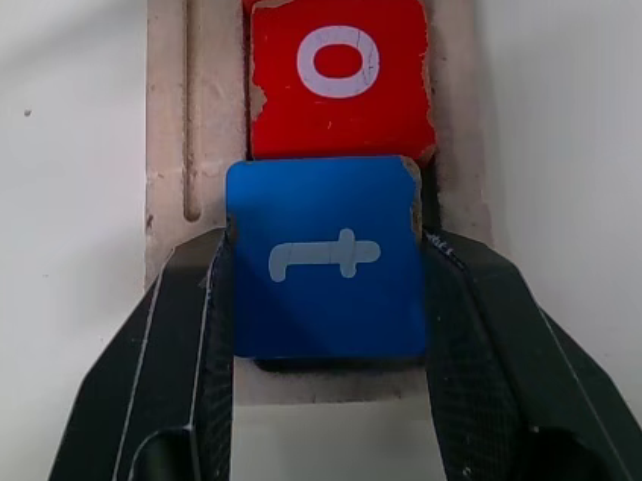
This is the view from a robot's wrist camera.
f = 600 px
- Looking at this photo, is point (x=497, y=47) or point (x=240, y=392) farther from where the picture was taken? Reply in plain English.
- The farther one is point (x=497, y=47).
- What's the camera's distance to the long light-wood tray @ (x=170, y=64)? Use centimetres. Reply in plain English.
- Roughly 11.6 cm.
- Say the depth of point (x=158, y=117). Use centimetres. Reply in plain English.
- It's roughly 11.5 cm from the lens.
- Could you estimate how far point (x=46, y=99) is from the camera? Use centimetres. Reply in plain English.
- 13.5 cm or so.
- what is distance between point (x=579, y=255) and the long light-wood tray @ (x=170, y=64)
Use centimetres. Reply in plain English.
- Somewhere around 9.2 cm.
